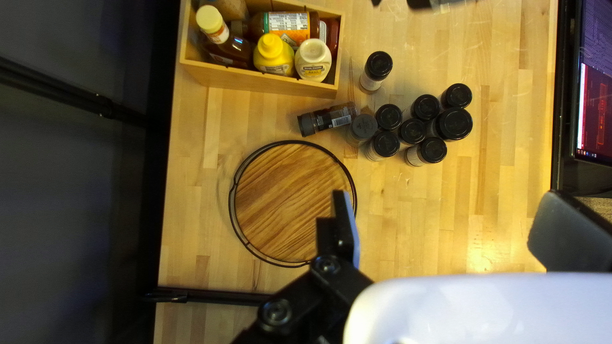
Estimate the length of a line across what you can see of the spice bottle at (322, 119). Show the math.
Actual span ≈ 11.5 cm
Edges: (299, 126), (356, 109)
Span in the image = √((356 - 299)² + (126 - 109)²) = 59 px
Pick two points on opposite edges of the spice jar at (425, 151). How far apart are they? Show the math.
Actual span ≈ 3.9 cm
Edges: (423, 141), (428, 163)
Span in the image = √((428 - 423)² + (163 - 141)²) = 23 px
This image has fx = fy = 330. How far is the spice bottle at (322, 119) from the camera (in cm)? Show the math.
Distance from the camera = focal length · actual span / span in the image = 330 · 11.5 / 59 = 64.3 cm
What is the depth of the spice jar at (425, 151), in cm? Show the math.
Distance from the camera = focal length · actual span / span in the image = 330 · 3.9 / 23 = 56.0 cm
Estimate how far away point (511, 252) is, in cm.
66.0
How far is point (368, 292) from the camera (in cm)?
8.0
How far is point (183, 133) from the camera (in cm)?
68.0
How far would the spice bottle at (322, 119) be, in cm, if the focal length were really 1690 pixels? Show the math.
Distance from the camera = focal length · actual span / span in the image = 1690 · 11.5 / 59 = 329.4 cm
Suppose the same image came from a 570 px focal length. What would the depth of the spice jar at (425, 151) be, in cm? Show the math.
Distance from the camera = focal length · actual span / span in the image = 570 · 3.9 / 23 = 96.7 cm
